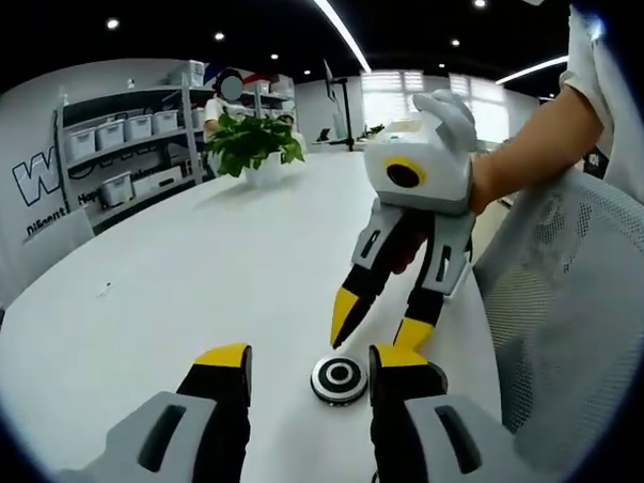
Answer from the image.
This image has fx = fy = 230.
Q: Distance, the spot at pixel x=348, y=239 to the spot at pixel x=262, y=233?
1. 0.091 m
2. 0.171 m
A: 2
Q: Tell me how far into the scene the spot at pixel x=367, y=301 sits, measured from the camera.
1. 0.268 m
2. 0.178 m
A: 2
Q: What distance is there between the spot at pixel x=155, y=97 and the spot at pixel x=401, y=109?
1. 5.048 m
2. 7.272 m
3. 3.504 m
A: 1
